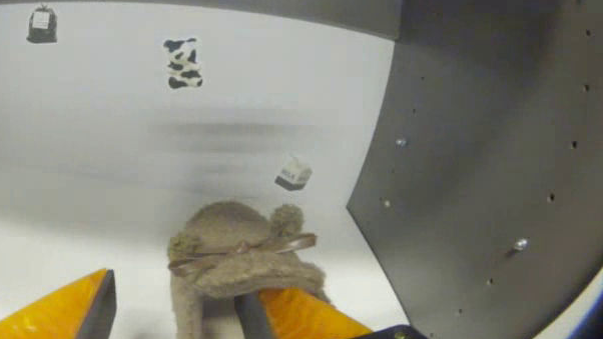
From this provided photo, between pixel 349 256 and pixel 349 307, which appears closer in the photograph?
pixel 349 307

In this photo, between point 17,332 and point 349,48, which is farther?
point 349,48

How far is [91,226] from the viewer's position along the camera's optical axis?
243 millimetres

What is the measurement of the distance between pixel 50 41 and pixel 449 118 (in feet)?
1.206

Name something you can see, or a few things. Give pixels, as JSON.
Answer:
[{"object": "fuzzy brown slipper", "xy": [230, 263]}]

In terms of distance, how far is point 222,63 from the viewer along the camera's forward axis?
282mm

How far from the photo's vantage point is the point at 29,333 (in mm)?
64

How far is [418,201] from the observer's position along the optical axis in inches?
10.73

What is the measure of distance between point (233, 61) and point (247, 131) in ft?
0.267

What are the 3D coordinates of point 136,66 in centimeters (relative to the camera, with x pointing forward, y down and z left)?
(26.0, -11.1, 14.9)

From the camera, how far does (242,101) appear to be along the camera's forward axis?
30.6cm

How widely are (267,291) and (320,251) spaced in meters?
0.182

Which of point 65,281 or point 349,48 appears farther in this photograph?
point 349,48

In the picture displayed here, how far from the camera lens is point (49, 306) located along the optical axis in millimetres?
84

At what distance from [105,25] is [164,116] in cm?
11.9

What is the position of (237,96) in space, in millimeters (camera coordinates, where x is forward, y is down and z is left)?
(303, -80, 59)

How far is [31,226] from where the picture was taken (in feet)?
0.683

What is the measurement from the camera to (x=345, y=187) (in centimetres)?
38.7
